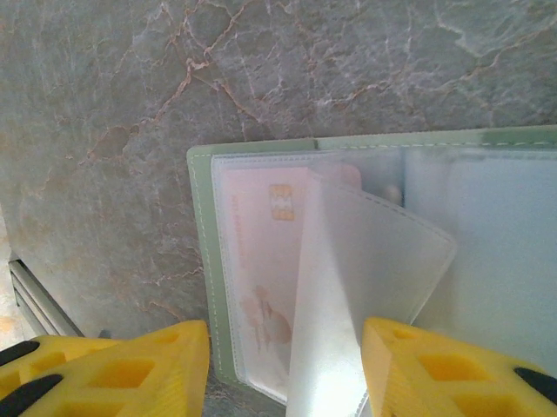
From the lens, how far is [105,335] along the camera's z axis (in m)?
0.282

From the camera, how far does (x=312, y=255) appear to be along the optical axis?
0.321 feet

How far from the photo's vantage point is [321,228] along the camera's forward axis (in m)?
0.094

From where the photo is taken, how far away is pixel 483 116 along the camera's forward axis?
0.245 feet

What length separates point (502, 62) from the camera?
0.071 meters

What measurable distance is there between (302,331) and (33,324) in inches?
20.51

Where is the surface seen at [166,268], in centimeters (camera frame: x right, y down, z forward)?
(-6.3, 3.5, 18.6)

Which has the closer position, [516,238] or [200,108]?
[516,238]

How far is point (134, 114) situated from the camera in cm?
17.5

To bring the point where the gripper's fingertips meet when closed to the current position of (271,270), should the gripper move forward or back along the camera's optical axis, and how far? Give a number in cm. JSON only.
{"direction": "forward", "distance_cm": 2.4}

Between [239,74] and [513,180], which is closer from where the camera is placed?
[513,180]

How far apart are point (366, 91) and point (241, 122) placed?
0.050 metres

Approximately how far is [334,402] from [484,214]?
7.3 cm

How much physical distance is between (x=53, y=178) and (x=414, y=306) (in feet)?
0.998

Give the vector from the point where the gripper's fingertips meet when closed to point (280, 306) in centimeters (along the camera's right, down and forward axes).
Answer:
(-0.1, 0.0, 2.5)

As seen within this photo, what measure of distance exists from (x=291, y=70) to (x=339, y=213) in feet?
0.159

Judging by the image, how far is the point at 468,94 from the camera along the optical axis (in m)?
0.076

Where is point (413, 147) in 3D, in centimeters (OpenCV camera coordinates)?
(3.3, -1.5, 8.4)

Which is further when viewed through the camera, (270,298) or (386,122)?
(270,298)

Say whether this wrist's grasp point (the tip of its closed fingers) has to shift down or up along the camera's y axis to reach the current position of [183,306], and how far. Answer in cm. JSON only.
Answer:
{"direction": "down", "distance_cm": 1.9}

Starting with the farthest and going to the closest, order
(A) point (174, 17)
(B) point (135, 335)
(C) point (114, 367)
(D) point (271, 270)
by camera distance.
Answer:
(B) point (135, 335), (A) point (174, 17), (D) point (271, 270), (C) point (114, 367)

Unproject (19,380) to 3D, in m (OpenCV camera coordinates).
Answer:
(-0.084, 0.056, 0.108)

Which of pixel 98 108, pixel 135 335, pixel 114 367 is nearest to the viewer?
pixel 114 367

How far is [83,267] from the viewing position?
282 mm

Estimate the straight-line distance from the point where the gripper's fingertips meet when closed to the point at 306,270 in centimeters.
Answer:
1.9

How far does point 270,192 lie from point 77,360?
6.7 cm

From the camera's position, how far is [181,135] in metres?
0.151
